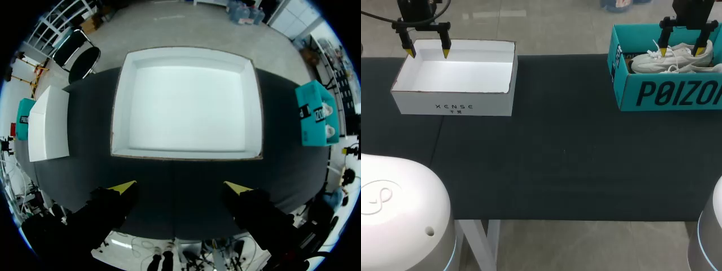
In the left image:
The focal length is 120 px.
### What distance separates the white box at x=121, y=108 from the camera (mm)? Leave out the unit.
282

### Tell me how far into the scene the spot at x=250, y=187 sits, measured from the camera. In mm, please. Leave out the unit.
349

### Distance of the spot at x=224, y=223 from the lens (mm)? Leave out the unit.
348

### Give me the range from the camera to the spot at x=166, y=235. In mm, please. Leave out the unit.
348

